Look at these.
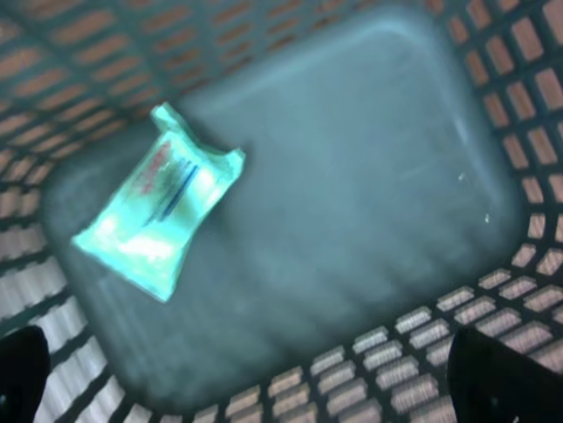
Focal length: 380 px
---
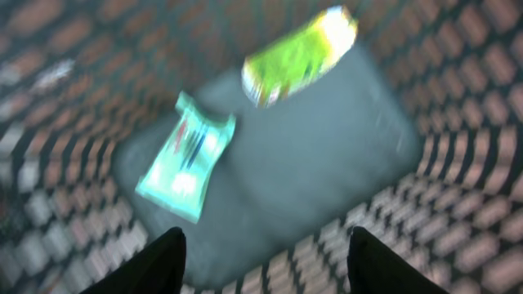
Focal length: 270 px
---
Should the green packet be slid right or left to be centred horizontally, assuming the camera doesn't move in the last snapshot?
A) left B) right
B
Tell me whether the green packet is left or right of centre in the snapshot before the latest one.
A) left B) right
A
